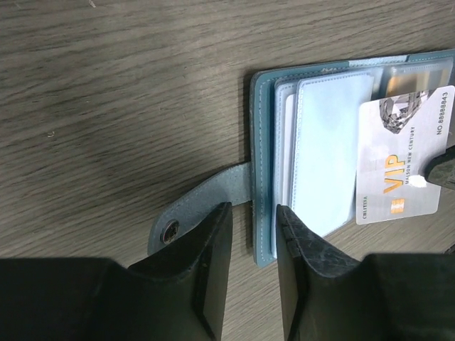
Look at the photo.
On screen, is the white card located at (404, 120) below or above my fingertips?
above
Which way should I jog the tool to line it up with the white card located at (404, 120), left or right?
right
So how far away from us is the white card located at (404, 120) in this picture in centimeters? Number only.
17.5
